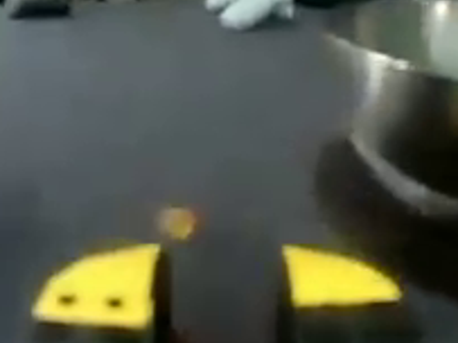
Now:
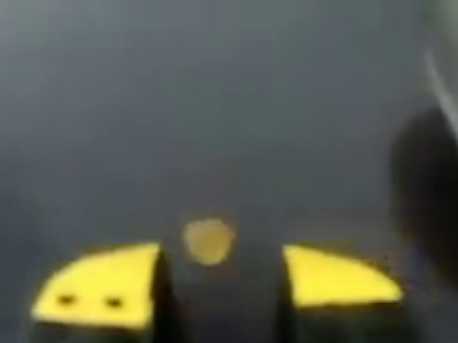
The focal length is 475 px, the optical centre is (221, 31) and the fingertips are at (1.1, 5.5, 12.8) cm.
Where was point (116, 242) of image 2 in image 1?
[116, 243]
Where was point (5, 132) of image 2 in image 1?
[5, 160]
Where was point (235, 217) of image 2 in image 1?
[199, 208]
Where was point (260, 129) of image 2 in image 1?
[214, 150]
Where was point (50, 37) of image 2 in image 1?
[30, 84]
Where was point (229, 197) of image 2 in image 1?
[192, 197]
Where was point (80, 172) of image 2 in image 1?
[73, 187]
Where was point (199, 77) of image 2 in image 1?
[162, 114]
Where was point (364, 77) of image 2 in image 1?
[298, 110]
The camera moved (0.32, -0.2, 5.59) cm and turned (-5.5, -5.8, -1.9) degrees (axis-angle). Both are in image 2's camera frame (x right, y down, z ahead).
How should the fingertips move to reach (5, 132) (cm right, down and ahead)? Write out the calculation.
Same point in image 1: (5, 160)
Lens distortion: too large to triangulate
Depth by eye ~ 21.0 cm
Right of the camera ~ -10.5 cm
Down from the camera ~ 4.9 cm
From the fingertips = (right, down, depth) - fingertips = (-10.5, 4.9, 21.0) - (1.1, 5.5, 12.8) = (-11.6, -0.6, 8.2) cm
Would the fingertips close on that exact spot? no
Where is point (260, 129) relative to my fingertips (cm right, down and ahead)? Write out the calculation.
Same point in image 1: (214, 150)
Lens distortion: too large to triangulate
Depth by eye ~ 22.1 cm
Right of the camera ~ 1.9 cm
Down from the camera ~ 4.7 cm
From the fingertips = (right, down, depth) - fingertips = (1.9, 4.7, 22.1) - (1.1, 5.5, 12.8) = (0.8, -0.8, 9.3) cm
Would the fingertips close on that exact spot? no
